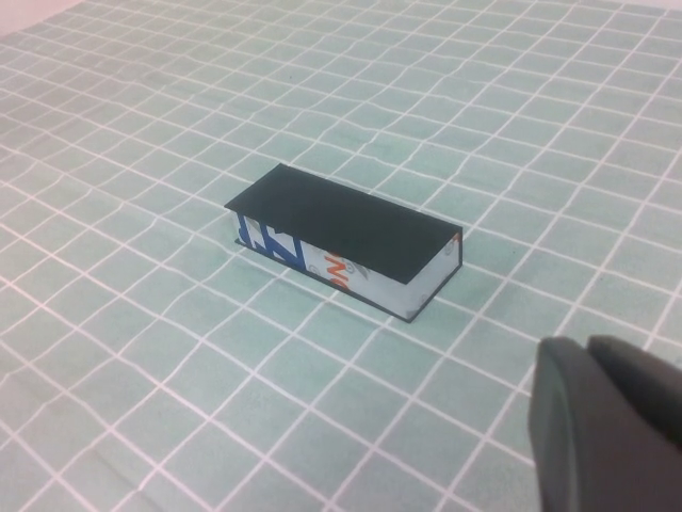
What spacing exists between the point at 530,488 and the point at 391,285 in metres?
0.145

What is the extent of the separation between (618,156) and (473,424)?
0.933 ft

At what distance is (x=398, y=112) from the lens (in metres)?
0.626

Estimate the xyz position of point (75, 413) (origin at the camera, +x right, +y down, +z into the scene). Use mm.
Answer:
(-162, 95, 408)

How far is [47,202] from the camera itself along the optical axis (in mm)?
598

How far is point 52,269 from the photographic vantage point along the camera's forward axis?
20.58 inches

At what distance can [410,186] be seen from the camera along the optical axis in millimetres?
536

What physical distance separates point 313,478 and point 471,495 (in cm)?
8.4

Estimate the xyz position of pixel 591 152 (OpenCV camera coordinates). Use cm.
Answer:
(21.5, -9.2, 53.5)

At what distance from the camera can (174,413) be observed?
1.304ft

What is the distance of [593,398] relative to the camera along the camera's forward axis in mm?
79

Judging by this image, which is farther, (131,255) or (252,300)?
(131,255)

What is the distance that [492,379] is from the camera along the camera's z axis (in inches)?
15.08

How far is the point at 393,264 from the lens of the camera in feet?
1.368

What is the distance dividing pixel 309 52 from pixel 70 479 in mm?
549

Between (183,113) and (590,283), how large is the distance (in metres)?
0.456

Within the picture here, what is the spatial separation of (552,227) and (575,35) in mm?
322

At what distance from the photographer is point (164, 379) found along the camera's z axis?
0.418 meters

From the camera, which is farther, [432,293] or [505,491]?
[432,293]

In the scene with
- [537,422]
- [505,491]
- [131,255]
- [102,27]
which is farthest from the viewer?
[102,27]

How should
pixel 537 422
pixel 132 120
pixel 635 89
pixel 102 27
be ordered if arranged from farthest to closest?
1. pixel 102 27
2. pixel 132 120
3. pixel 635 89
4. pixel 537 422

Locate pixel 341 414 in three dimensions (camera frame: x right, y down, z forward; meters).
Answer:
(0.006, 0.089, 0.380)

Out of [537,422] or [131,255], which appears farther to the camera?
[131,255]
